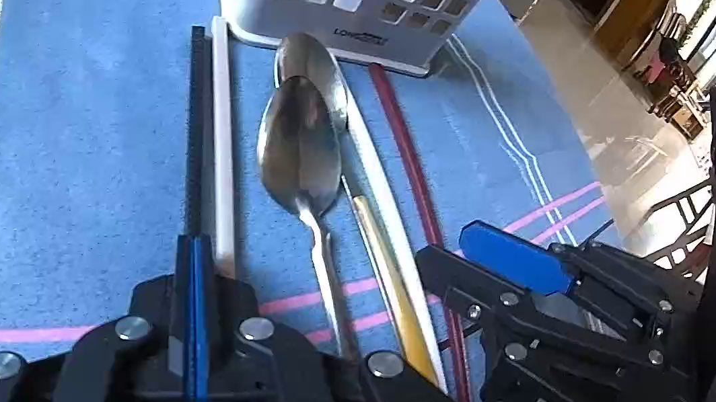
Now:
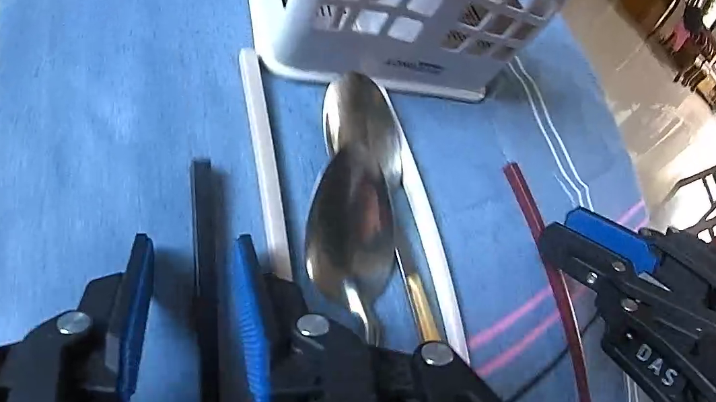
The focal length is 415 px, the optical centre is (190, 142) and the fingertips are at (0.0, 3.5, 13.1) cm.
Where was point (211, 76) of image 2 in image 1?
[184, 35]
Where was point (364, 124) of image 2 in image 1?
[311, 72]
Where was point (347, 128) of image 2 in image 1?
[295, 66]
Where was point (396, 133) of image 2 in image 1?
[341, 85]
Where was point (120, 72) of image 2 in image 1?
[108, 28]
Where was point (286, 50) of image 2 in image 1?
[247, 17]
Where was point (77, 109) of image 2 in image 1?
[71, 52]
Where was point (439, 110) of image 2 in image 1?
[384, 79]
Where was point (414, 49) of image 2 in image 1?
[358, 19]
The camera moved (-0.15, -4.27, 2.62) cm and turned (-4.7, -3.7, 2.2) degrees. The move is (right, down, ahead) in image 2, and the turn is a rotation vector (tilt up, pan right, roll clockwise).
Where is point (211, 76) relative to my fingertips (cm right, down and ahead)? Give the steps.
In image 1: (184, 35)
Lens distortion: small
With the camera's turn undone = (184, 35) rotated by (4.7, 3.7, -2.2) degrees = (206, -2)
Shift in y = -2 - 76 = -78 px
Pixels from centre = -2 - 142 = -144 px
Depth = (focal length * move down - pixels from centre * move ahead) / shift = (415 * (-4.27) - (-144) * 2.62) / (-78) = (-1772.05 - (-377.28)) / (-78) = -1394.77 / (-78) = 17.9 cm
Right of the camera = (x - centre x) * depth / focal length = (211 - 190) * 17.9 / 415 = 0.9 cm
Down from the camera = (y - centre y) * depth / focal length = (76 - 142) * 17.9 / 415 = -2.8 cm
From the fingertips = (right, down, depth) - fingertips = (0.9, -2.8, 17.9) - (0.0, 3.5, 13.1) = (0.9, -6.3, 4.8) cm
Is that point where the fingertips would close? no
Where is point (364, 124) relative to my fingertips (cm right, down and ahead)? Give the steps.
In image 1: (311, 72)
Lens distortion: small
With the camera's turn undone = (311, 72) rotated by (4.7, 3.7, -2.2) degrees = (340, 29)
Shift in y = 29 - 124 = -95 px
Pixels from centre = 29 - 142 = -113 px
Depth = (focal length * move down - pixels from centre * move ahead) / shift = (415 * (-4.27) - (-113) * 2.62) / (-95) = (-1772.05 - (-296.06)) / (-95) = -1475.99 / (-95) = 15.5 cm
Right of the camera ~ 6.9 cm
Down from the camera ~ -0.7 cm
From the fingertips = (right, down, depth) - fingertips = (6.9, -0.7, 15.5) - (0.0, 3.5, 13.1) = (6.9, -4.2, 2.4) cm
Is that point where the fingertips would close? no
